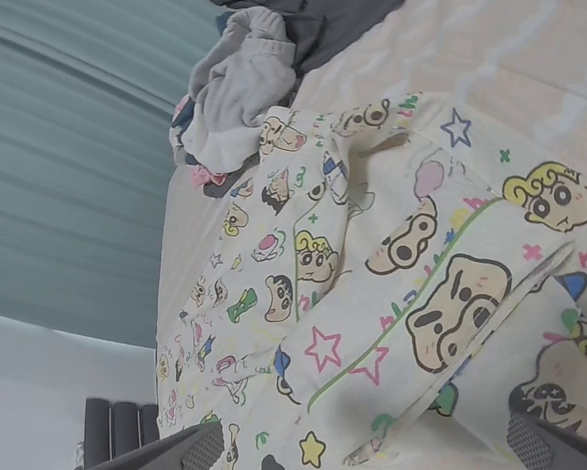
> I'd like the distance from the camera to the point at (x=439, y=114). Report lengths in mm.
172mm
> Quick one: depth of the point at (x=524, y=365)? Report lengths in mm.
72mm
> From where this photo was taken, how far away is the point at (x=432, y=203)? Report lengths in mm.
141mm
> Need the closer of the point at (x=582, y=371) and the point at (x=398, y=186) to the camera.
The point at (x=582, y=371)
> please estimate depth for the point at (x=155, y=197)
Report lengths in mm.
1651mm
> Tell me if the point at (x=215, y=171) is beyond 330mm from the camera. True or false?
True
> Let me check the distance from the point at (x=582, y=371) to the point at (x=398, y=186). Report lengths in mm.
152mm
